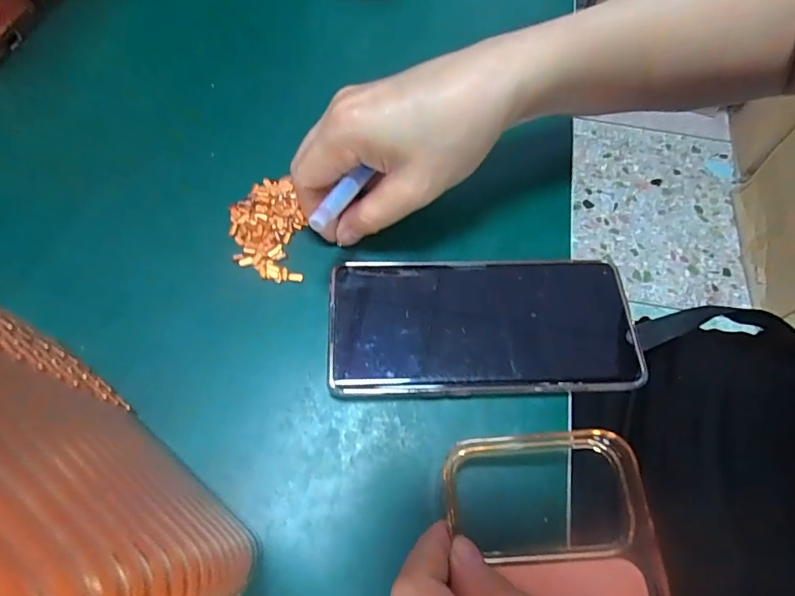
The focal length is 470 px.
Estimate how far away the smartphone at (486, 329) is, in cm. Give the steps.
Edges: (328, 336), (635, 336)
Actual size across the line of sight ≈ 16.4 cm
Size in the image = 635 - 328 = 307 px
Depth = focal length * actual size / size in the image = 470 * 16.4 / 307 = 25.1 cm
